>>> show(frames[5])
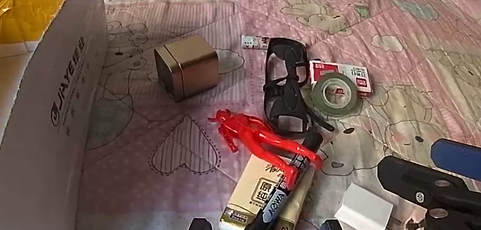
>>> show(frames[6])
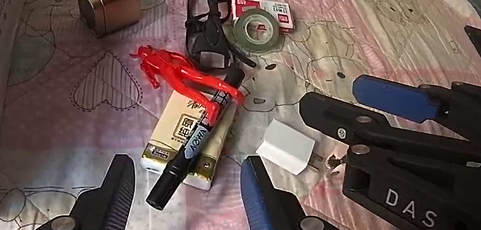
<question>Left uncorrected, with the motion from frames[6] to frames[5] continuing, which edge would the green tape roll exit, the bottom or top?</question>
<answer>bottom</answer>
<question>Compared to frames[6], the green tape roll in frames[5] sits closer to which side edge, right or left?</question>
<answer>right</answer>
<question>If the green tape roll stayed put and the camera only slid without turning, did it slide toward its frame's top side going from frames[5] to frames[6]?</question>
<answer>no</answer>
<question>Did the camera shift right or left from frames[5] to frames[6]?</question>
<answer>right</answer>
